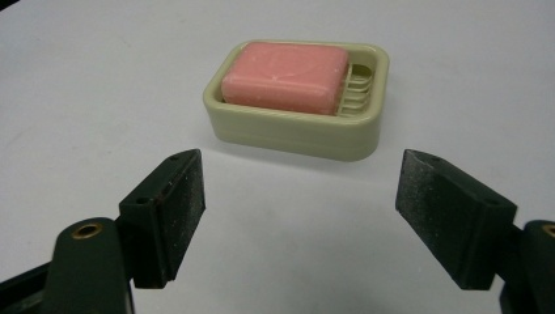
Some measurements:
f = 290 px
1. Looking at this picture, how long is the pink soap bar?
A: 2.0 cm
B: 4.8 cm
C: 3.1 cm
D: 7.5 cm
D
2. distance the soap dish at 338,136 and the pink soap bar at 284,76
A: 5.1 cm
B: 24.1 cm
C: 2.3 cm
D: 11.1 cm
A
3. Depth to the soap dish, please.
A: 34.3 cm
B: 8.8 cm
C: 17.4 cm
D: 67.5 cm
C
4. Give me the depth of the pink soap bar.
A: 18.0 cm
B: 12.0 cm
A
